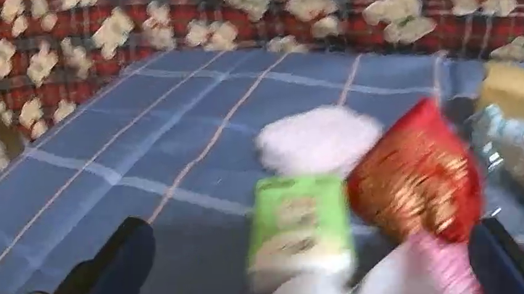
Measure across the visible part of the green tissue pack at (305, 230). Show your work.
Physical span ≈ 5.2 cm
Opposite edges: (249, 238), (350, 225)
Span in the image = √((350 - 249)² + (238 - 225)²) = 102 px
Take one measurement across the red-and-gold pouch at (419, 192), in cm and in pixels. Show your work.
Physical span ≈ 6.8 cm
Opposite edges: (381, 231), (468, 145)
Span in the image = √((468 - 381)² + (231 - 145)²) = 122 px
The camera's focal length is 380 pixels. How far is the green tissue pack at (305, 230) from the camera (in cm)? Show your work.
Depth = focal length × physical span / span in the image = 380 × 5.2 / 102 = 19.4 cm
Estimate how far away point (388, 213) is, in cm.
19.7
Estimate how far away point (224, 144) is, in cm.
30.0
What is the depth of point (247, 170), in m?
0.271
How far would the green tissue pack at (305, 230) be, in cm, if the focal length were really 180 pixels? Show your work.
Depth = focal length × physical span / span in the image = 180 × 5.2 / 102 = 9.2 cm
